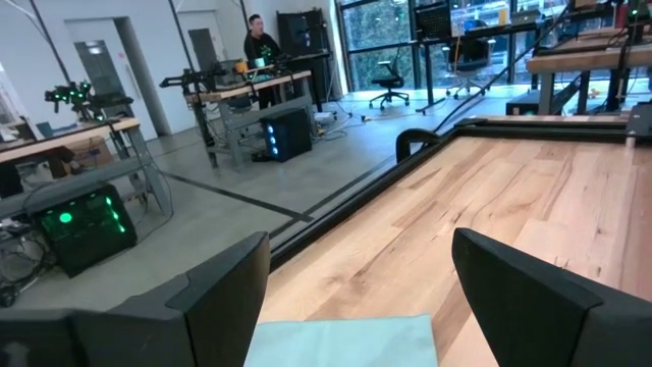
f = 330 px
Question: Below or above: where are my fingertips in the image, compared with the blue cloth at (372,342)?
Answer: above

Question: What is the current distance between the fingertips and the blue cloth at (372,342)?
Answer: 0.218 m

